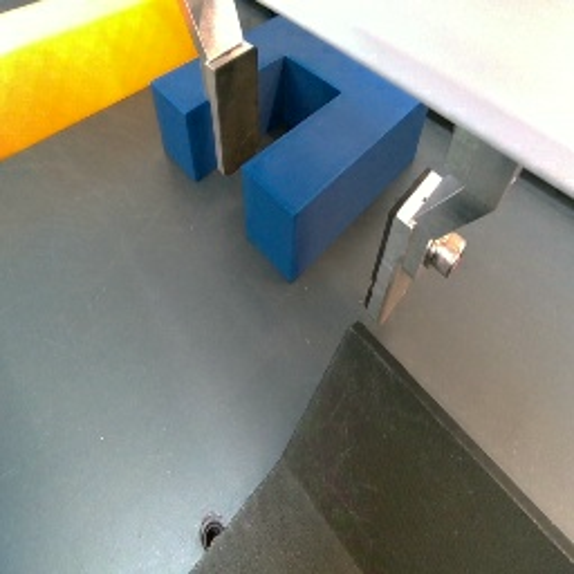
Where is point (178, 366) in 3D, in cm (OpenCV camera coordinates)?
(-3.9, 2.2, 13.2)

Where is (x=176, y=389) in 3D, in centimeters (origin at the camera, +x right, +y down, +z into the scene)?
(-3.8, 2.7, 12.8)

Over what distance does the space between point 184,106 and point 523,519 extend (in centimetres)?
16.4

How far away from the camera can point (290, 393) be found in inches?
5.05

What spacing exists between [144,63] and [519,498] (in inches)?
9.61

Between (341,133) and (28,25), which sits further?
(28,25)

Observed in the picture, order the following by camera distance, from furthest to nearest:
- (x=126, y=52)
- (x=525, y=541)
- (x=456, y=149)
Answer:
(x=126, y=52) > (x=456, y=149) > (x=525, y=541)

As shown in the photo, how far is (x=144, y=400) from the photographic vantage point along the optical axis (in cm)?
12.6

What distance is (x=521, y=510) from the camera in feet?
0.249

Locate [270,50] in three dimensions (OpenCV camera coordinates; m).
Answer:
(-0.005, -0.097, 0.189)

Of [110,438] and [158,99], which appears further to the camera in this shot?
[158,99]

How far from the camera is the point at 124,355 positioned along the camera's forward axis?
0.134 metres

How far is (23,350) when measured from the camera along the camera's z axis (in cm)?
13.4

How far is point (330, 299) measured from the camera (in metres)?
0.149

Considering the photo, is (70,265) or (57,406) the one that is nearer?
(57,406)

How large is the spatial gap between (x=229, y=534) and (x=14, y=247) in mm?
140

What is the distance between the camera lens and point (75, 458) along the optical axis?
116 millimetres

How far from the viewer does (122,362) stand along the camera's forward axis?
0.133 meters

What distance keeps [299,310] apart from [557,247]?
127 mm

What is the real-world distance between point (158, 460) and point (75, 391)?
0.039 meters

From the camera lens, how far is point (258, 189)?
13.9 cm

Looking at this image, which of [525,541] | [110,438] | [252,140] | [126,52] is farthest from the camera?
[126,52]

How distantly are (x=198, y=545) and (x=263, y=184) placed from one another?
95 mm
